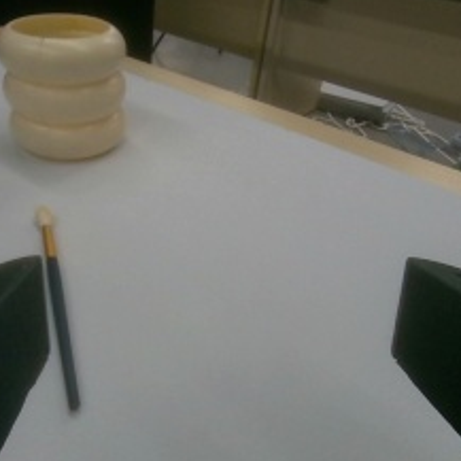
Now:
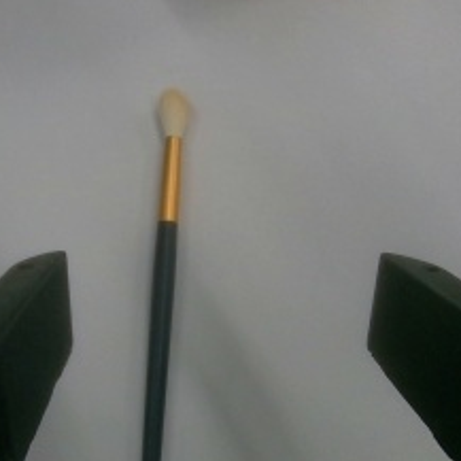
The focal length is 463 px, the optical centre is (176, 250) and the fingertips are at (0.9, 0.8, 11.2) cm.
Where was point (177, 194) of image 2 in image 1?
[54, 246]
